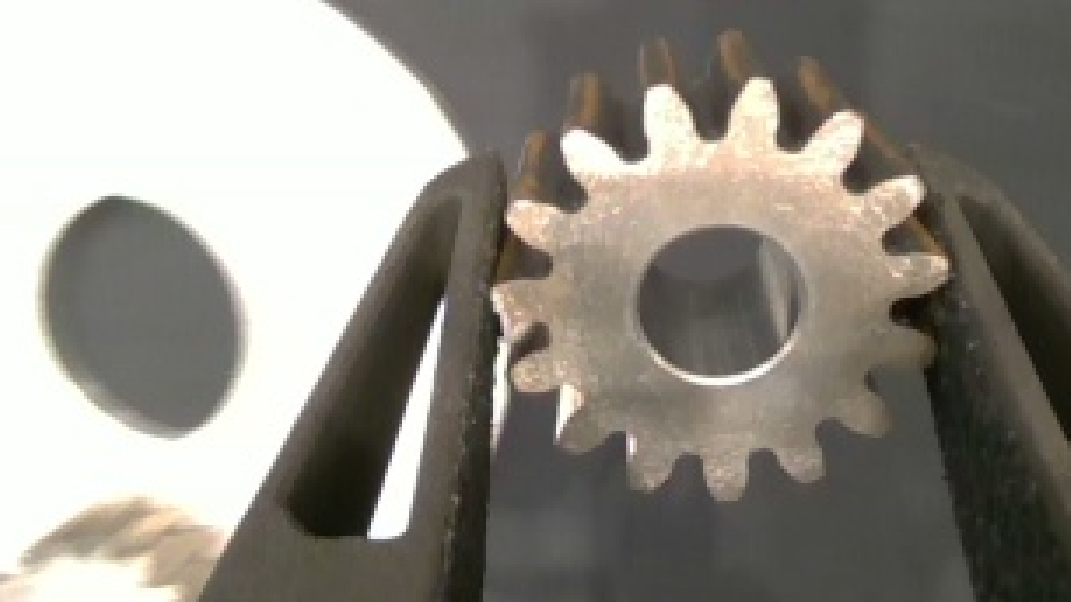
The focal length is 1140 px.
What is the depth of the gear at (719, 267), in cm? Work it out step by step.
True span: about 3.6 cm
Opposite edges: (515, 233), (909, 299)
Span in the image = sqrt((909 - 515)^2 + (299 - 233)^2) = 399 px
Distance from the camera = focal length * true span / span in the image = 1140 * 3.6 / 399 = 10.3 cm
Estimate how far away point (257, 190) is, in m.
0.213
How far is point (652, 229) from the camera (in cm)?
10.2
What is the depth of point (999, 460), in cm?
9.0
